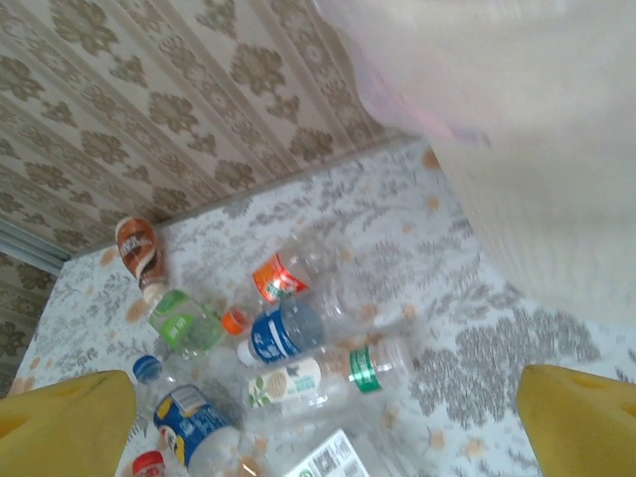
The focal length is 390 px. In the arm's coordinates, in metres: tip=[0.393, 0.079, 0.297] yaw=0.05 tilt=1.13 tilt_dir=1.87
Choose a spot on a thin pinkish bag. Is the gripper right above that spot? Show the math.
Thin pinkish bag: at (417, 89)
Spot straight below the gripper: (497, 474)
Error right in the picture ≈ 0.037 m (as if seen from straight overhead; perspective puts the point's pixel left of the landing spot)
Error up in the picture ≈ 0.120 m
Picture right, in the arm's axes = (cos(yaw), sin(yaw)) = (cos(0.05), sin(0.05)) = (0.999, 0.050)
Picture up, in the arm's axes = (-sin(yaw), cos(yaw)) = (-0.050, 0.999)
Move = error right · picture right + error up · picture up = 0.037 · (0.999, 0.050) + 0.120 · (-0.050, 0.999) = (0.031, 0.122) m
Goal = tip + move = (0.393, 0.079) + (0.031, 0.122) = (0.424, 0.201) m
Length of the move = √(0.031² + 0.122²) = 0.126 m
Lined up (within 0.02 m)? 0.126 ≥ 0.02, so no
